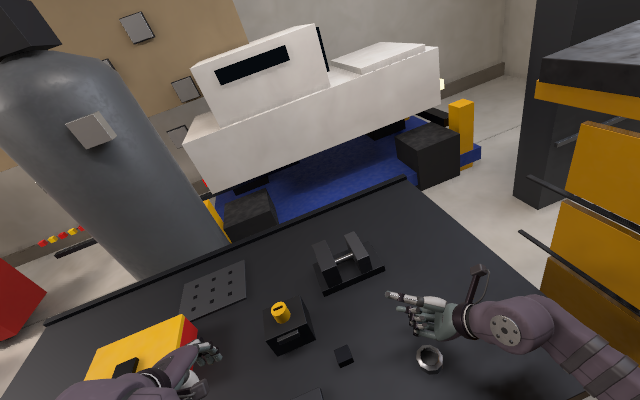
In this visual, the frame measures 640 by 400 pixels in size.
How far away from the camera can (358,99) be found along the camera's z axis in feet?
7.286

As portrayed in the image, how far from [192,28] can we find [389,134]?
2169 mm

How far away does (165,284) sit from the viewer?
1.187m

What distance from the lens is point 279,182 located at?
3.085 meters

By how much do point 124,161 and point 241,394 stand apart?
1.188 metres

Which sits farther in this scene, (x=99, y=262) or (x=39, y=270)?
(x=39, y=270)

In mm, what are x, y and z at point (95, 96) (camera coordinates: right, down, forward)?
(-995, -459, 1236)

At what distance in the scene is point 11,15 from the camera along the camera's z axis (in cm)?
110.1

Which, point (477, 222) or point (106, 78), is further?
point (477, 222)

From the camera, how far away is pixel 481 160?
8.709 feet

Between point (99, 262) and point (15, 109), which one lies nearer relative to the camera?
point (15, 109)

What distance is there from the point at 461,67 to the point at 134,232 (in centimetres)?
443.5

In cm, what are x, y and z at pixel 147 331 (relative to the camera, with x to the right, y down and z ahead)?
(-54.2, 41.3, 87.6)

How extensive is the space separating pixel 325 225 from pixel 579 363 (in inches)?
34.18

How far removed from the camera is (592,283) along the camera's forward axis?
80.7 cm

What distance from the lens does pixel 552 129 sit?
1659 millimetres

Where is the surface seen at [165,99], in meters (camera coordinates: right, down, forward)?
(-1.328, -0.864, 2.396)

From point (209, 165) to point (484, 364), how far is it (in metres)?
2.078

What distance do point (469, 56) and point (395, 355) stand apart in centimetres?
447.7

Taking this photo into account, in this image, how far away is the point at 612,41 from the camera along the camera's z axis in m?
0.652

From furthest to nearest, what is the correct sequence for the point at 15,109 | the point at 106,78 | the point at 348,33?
the point at 348,33 > the point at 106,78 > the point at 15,109

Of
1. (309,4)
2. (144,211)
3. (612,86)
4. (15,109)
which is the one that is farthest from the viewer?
(309,4)

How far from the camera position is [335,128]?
7.518 ft
